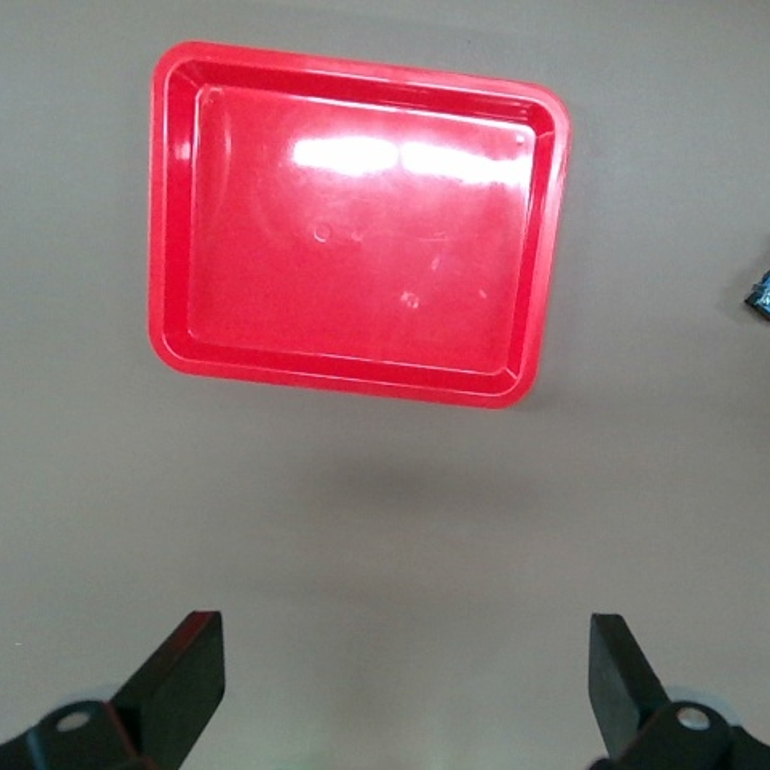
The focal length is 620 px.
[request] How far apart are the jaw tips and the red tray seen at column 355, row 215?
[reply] Approximately 16.9 inches
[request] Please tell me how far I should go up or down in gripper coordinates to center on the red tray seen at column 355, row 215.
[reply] 7.1 inches up
